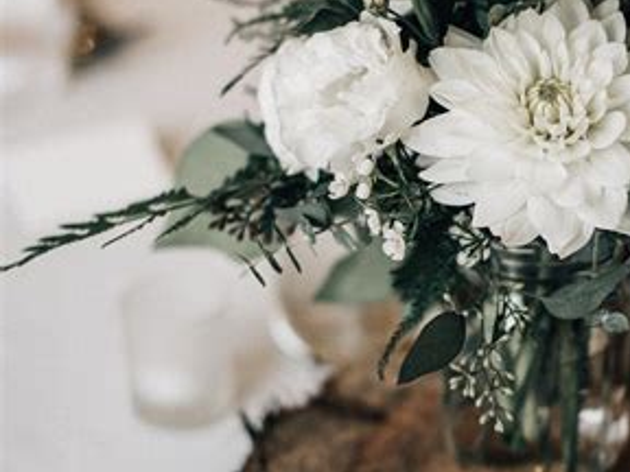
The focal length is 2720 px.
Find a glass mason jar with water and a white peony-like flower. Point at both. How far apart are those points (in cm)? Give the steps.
Glass mason jar with water: at (537, 385), depth ≈ 112.9 cm
White peony-like flower: at (541, 125), depth ≈ 98.6 cm
Difference in the image plane ≈ 10.4 cm
Depth difference = 112.9 - 98.6 = 14.3 cm
Distance = sqrt(difference in the image plane^2 + depth difference^2) = sqrt(10.4^2 + 14.3^2) = 17.7 cm
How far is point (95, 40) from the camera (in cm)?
158.9
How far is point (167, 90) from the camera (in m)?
1.542
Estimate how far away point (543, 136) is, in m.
0.988
